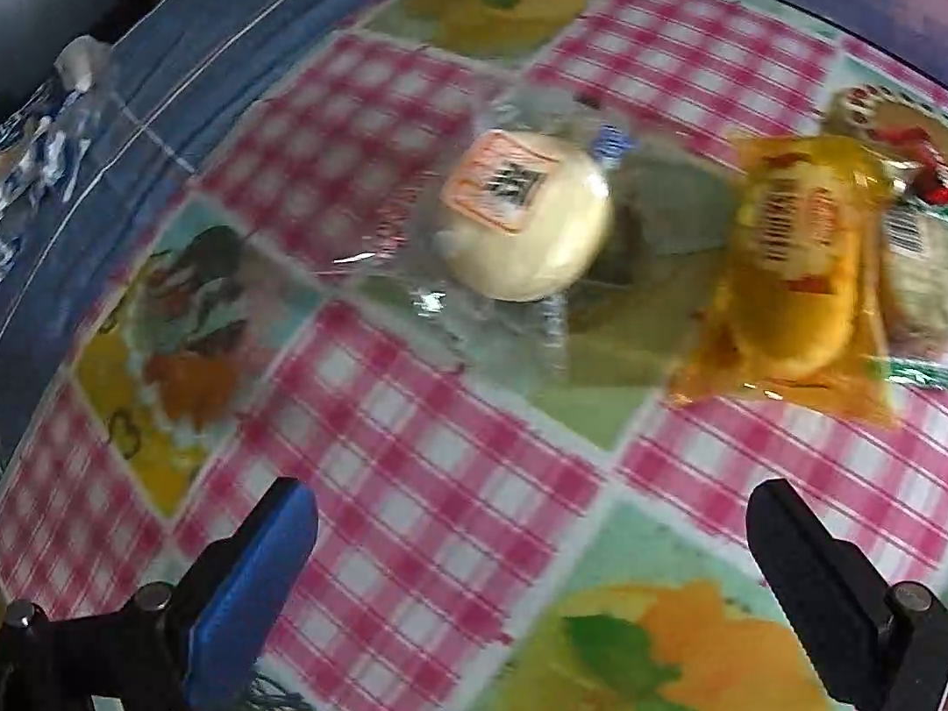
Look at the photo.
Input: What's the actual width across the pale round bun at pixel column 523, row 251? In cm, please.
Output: 5.4 cm
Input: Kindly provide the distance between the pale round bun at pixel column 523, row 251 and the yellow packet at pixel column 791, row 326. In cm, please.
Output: 8.1 cm
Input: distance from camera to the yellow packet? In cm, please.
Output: 13.9 cm
